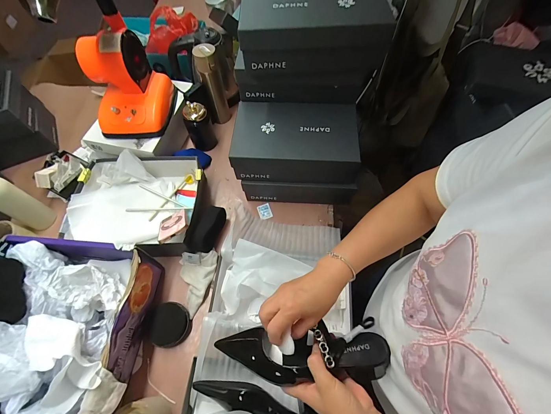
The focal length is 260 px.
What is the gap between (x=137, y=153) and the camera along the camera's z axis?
71.9 centimetres

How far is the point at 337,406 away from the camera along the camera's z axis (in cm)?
32.7

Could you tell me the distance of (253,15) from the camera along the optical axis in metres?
0.583

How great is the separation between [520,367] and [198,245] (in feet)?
1.963

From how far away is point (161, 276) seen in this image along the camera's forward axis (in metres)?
0.661

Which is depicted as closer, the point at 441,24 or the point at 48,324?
the point at 48,324

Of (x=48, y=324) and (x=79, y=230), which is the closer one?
(x=48, y=324)

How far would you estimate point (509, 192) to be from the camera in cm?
23.6

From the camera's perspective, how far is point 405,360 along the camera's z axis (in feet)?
1.037

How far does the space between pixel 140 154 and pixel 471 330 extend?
775mm

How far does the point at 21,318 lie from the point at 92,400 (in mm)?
218

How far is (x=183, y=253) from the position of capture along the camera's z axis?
0.642 meters

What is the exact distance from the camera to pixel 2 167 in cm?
79.8

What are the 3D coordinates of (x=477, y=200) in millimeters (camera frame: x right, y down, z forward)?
(206, -6, 268)

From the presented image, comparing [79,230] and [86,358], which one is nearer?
[86,358]

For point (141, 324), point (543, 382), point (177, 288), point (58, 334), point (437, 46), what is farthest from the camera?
point (437, 46)

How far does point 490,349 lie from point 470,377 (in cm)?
3.0

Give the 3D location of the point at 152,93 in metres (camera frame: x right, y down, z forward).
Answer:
(-0.340, -0.313, 0.721)

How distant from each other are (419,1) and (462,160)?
653mm

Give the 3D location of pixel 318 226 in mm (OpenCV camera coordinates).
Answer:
(116, 53, 711)

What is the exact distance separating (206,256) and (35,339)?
1.101 ft

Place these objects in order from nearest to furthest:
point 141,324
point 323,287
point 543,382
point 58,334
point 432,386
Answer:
point 543,382
point 432,386
point 323,287
point 58,334
point 141,324

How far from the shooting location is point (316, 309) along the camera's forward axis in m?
0.360
